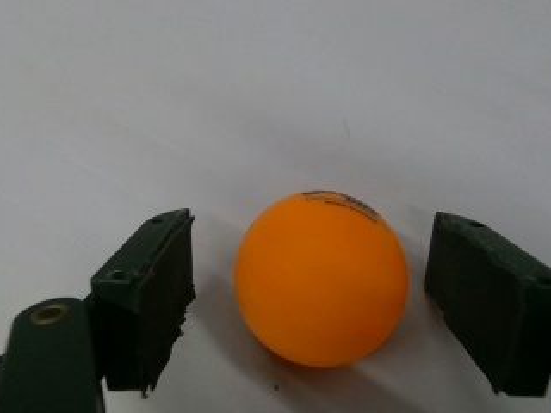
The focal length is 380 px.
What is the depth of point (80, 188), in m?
0.13
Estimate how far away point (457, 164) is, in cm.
12.0
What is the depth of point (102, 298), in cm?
6.4
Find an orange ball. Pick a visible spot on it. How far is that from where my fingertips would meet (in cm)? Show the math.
Where the fingertips would meet: pixel (302, 228), depth ≈ 11.2 cm
Orange ball: pixel (321, 277), depth ≈ 7.7 cm
Forward = object depth − fingertip depth = 7.7 − 11.2 = -3.5 cm
Right of the fingertips ≈ 0.1 cm
Down from the fingertips ≈ 0.8 cm
Distance = √(forward² + right² + down²) = √((-3.5)² + 0.1² + 0.8²) = 3.6 cm
